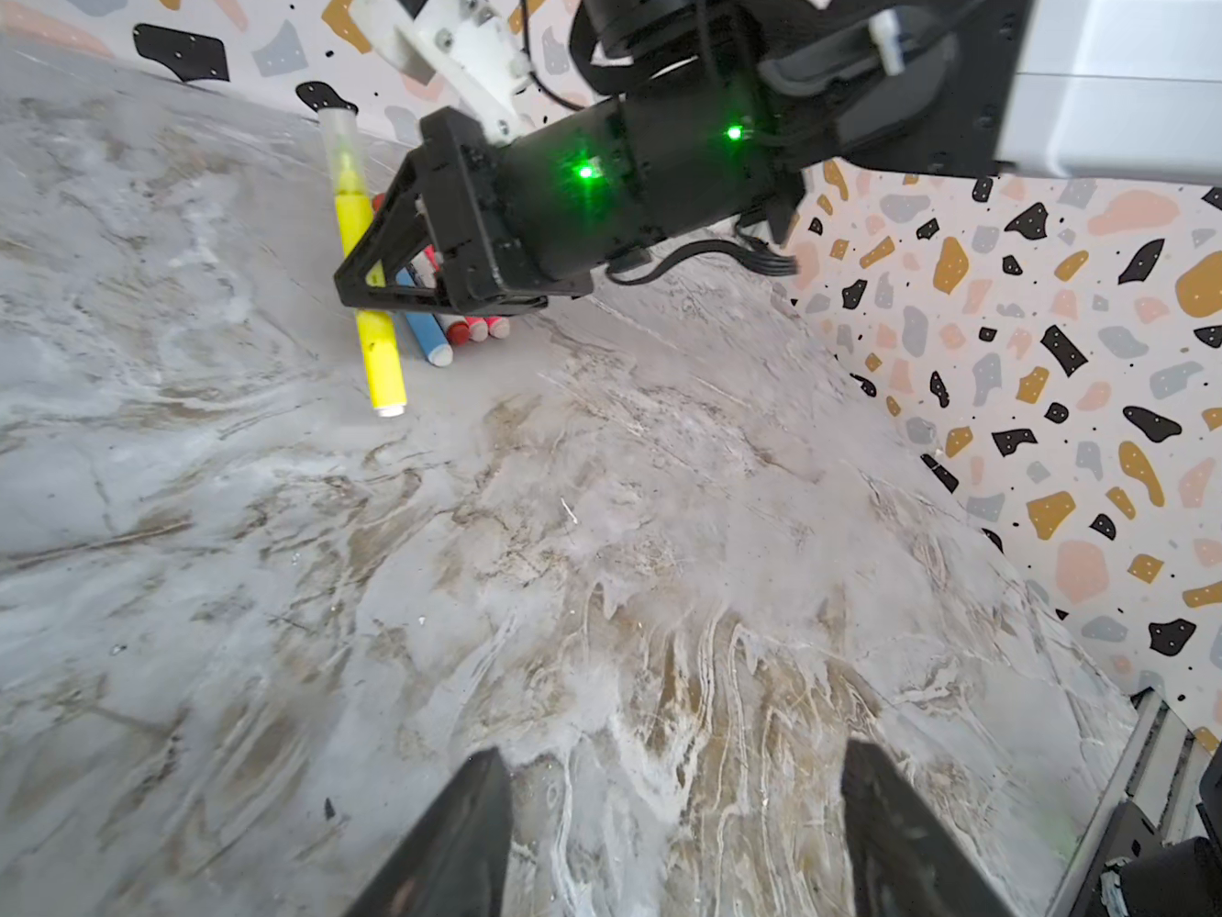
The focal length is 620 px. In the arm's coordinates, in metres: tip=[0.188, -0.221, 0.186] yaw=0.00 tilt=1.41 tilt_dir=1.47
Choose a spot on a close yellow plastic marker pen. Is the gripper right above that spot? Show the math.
Close yellow plastic marker pen: pixel (377, 346)
Where the gripper would land: below the picture
Gap right in the picture ≈ -0.098 m
Gap up in the picture ≈ 0.226 m
Picture right, in the arm's axes = (cos(yaw), sin(yaw)) = (cos(0.00), sin(0.00)) = (1.000, 0.000)
Picture up, in the arm's axes = (-sin(yaw), cos(yaw)) = (0.000, 1.000)
Move = gap right × picture right + gap up × picture up = -0.098 × (1.000, 0.000) + 0.226 × (0.000, 1.000) = (-0.098, 0.226) m
New position = tip + move = (0.188, -0.221) + (-0.098, 0.226) = (0.090, 0.005) m
Distance to move = √((-0.098)² + 0.226²) = 0.246 m
Lined up (within 0.02 m)? 0.246 ≥ 0.02, so no
